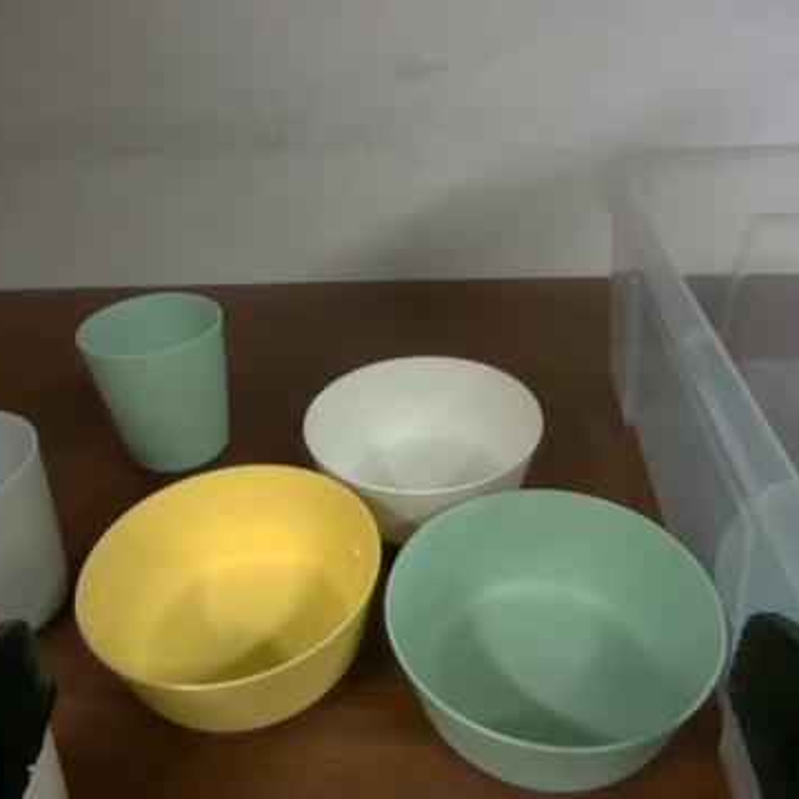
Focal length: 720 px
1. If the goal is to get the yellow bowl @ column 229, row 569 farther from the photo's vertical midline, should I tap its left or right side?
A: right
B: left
A
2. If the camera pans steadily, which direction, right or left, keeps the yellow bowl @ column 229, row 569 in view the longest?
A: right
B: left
B
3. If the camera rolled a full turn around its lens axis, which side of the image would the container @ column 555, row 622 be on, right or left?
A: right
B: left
A
